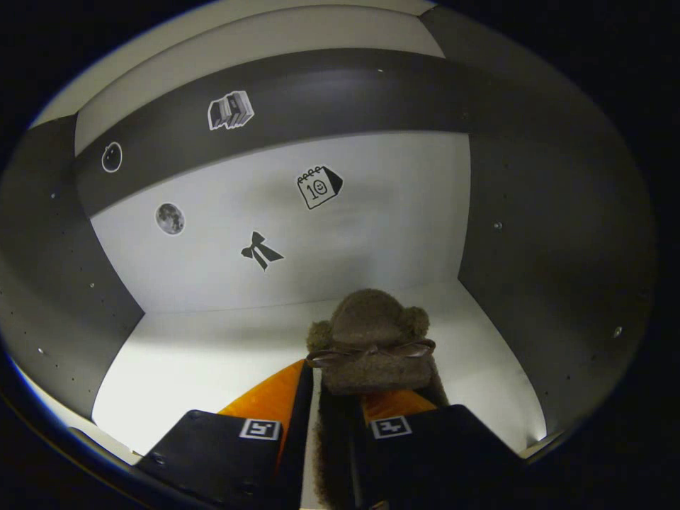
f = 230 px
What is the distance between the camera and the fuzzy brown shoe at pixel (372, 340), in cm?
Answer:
12.1
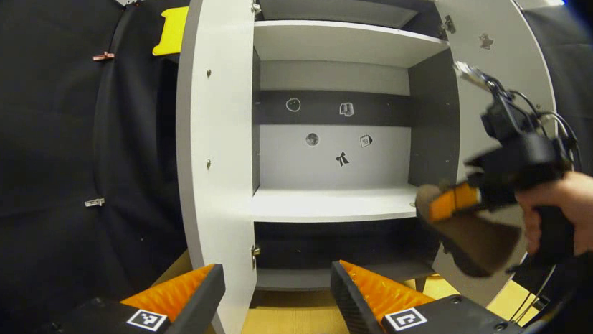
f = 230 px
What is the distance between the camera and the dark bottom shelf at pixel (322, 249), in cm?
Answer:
62.4
